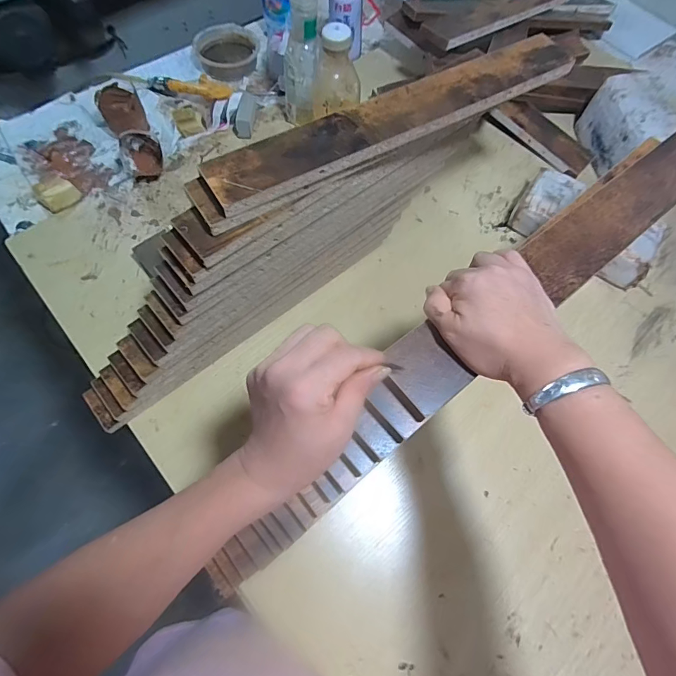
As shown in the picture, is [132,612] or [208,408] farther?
[208,408]

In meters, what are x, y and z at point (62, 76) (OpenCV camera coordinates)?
(-0.865, -0.820, 1.276)

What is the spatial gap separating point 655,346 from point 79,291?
2.779ft

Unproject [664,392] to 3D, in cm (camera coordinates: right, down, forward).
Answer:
(46.1, 7.7, 57.4)

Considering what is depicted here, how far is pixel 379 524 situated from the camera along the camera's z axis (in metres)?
0.490

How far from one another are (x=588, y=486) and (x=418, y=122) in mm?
374

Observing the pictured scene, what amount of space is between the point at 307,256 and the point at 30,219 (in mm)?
471

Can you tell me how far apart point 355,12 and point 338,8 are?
0.034 metres

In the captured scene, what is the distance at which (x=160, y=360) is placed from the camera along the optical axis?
1.499 ft

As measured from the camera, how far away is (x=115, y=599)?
0.254m

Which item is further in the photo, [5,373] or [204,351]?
[5,373]

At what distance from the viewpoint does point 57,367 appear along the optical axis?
1410mm

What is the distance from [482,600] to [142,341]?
49.2cm

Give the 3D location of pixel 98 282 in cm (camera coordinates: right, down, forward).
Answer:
(-34.9, -8.2, 59.2)

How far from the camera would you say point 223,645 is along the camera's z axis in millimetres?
423

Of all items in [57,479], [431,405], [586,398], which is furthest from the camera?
[57,479]

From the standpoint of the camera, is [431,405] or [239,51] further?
[239,51]

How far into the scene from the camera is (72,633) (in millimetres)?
245

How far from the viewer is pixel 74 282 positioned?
0.586 m

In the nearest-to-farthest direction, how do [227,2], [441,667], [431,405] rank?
[431,405] < [441,667] < [227,2]

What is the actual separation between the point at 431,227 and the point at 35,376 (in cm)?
144.3

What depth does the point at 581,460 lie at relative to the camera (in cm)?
23.9

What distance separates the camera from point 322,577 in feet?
1.587
